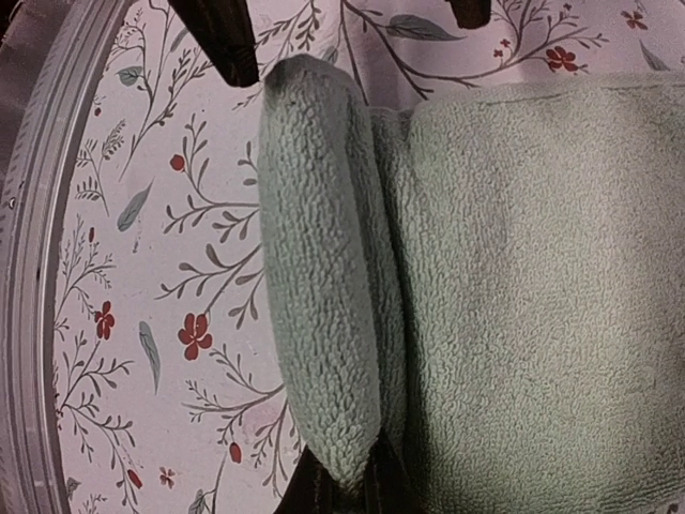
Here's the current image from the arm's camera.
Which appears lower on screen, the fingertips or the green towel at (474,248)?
the fingertips
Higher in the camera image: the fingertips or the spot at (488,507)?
the fingertips
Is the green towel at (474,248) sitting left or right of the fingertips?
right
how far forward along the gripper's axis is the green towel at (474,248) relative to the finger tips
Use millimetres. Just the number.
29
